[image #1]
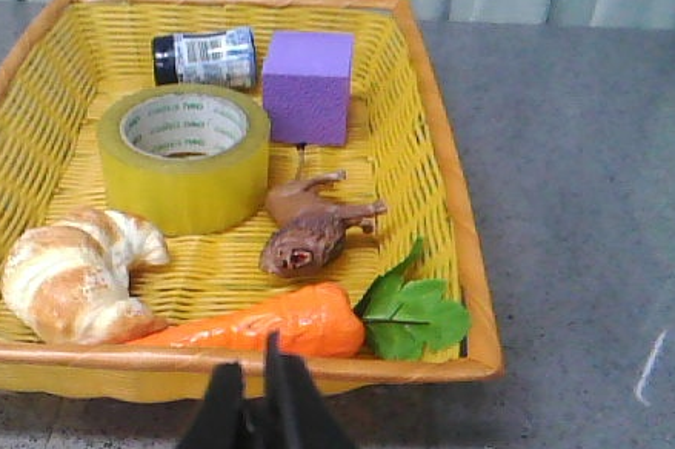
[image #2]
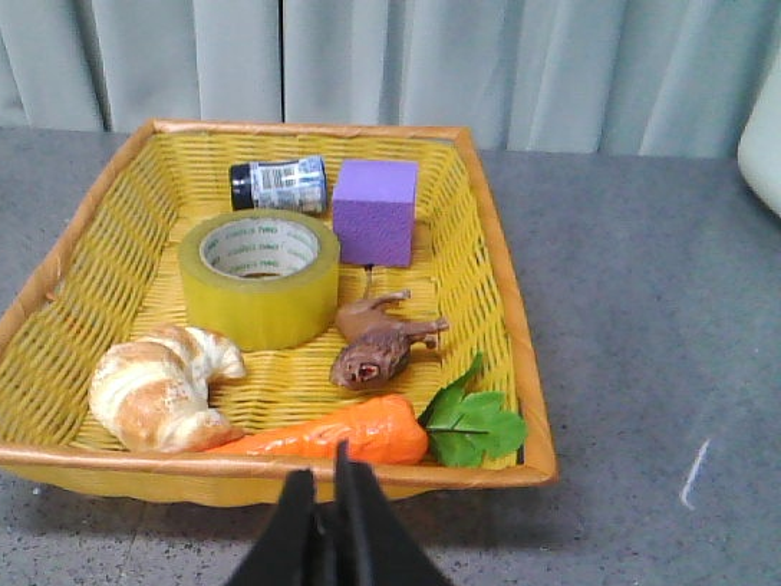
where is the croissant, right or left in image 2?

Left.

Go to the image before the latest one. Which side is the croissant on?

Left.

